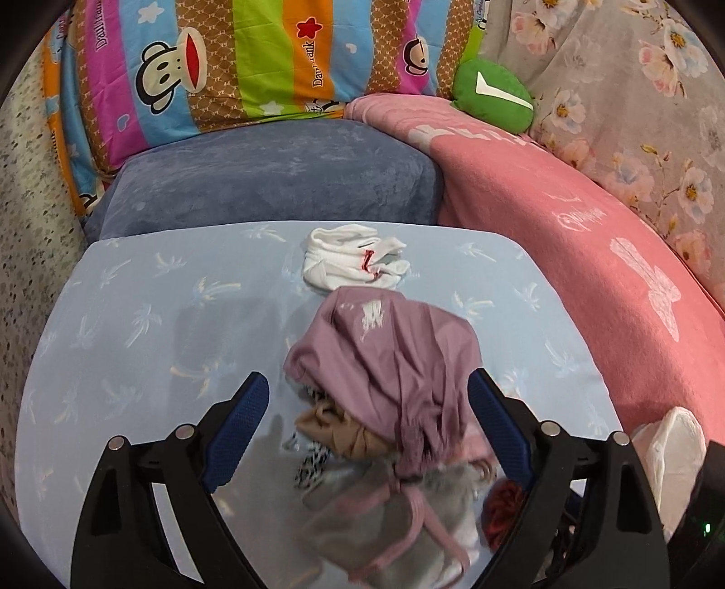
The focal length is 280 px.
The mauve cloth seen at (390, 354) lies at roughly 14.2 cm from the camera.
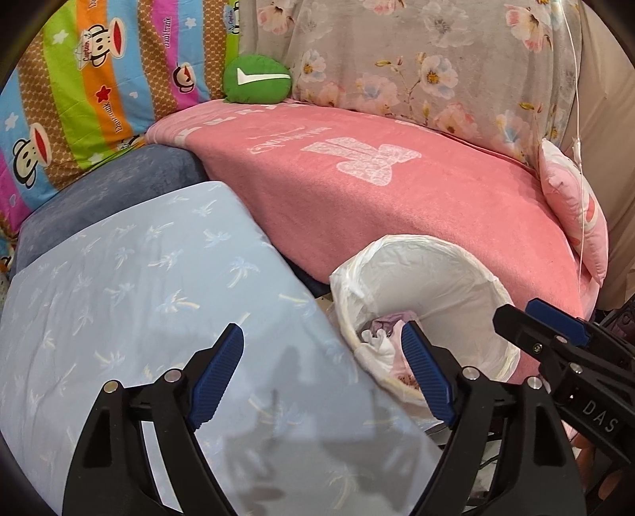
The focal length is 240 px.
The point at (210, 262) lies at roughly 30.3 cm from the camera.
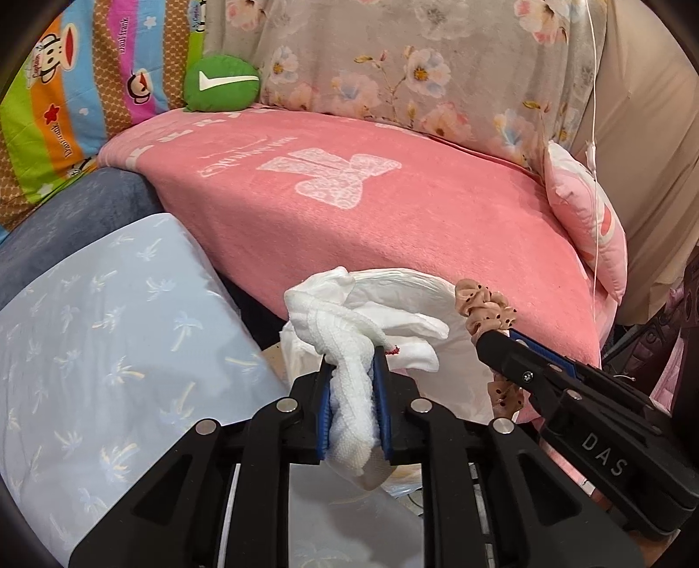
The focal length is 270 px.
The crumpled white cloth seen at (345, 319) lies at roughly 11.2 cm from the camera.
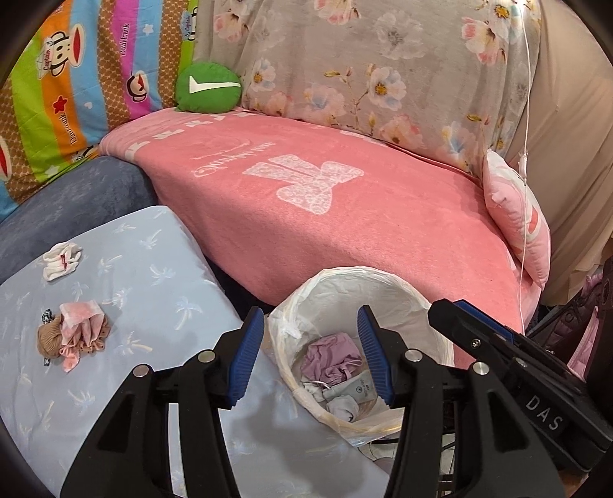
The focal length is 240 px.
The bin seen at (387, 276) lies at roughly 36.2 cm from the camera.
